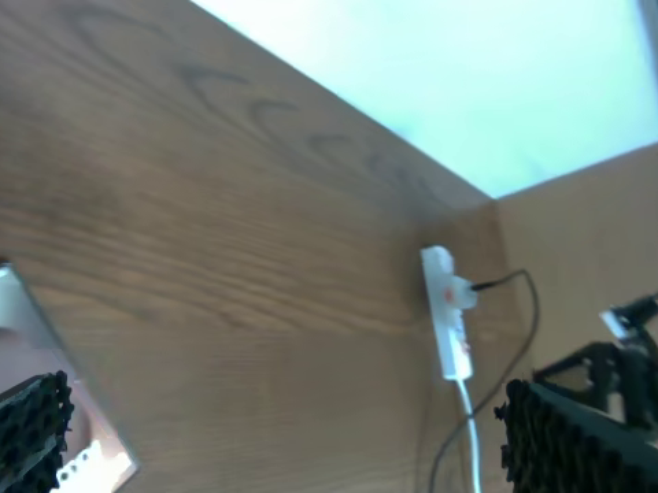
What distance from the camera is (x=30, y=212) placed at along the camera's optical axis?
28.9cm

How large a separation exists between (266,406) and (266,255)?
14.8 centimetres

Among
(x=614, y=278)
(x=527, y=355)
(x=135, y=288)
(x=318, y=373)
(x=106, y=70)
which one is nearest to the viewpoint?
(x=135, y=288)

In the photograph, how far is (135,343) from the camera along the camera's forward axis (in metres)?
0.32

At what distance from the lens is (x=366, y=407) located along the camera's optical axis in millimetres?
522

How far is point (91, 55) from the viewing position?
360mm

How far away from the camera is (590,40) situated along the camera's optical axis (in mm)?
642

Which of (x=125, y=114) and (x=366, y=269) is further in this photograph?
(x=366, y=269)

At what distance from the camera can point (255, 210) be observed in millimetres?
466

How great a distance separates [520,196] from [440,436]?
682 millimetres

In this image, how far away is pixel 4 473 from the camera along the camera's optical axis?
72 millimetres

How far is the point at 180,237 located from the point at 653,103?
865mm

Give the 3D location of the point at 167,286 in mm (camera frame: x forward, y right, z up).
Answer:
(359, -134, -33)

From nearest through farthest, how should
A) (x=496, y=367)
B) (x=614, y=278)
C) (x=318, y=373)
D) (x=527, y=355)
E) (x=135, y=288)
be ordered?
(x=135, y=288) → (x=318, y=373) → (x=496, y=367) → (x=614, y=278) → (x=527, y=355)

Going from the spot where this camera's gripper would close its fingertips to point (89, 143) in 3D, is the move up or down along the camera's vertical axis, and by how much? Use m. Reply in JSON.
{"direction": "up", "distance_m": 0.116}

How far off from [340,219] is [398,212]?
16.4cm

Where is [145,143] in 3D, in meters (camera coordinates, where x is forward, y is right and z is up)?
(0.380, -0.161, 0.091)

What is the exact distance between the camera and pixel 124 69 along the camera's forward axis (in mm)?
382

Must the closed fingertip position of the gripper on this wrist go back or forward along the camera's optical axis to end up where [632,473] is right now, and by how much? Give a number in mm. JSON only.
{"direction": "back", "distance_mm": 31}

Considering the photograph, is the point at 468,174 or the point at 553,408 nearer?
the point at 553,408

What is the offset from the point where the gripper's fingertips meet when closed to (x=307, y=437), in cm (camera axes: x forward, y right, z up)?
(34.1, -1.4, -15.4)

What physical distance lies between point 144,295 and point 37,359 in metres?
0.09

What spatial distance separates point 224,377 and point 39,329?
0.16 metres

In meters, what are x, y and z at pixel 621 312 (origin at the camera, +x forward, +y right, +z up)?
(0.500, 0.314, -0.072)

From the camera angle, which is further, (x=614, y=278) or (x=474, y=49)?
(x=614, y=278)

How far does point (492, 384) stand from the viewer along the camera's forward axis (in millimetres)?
828

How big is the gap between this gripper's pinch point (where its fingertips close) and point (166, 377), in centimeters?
27.7
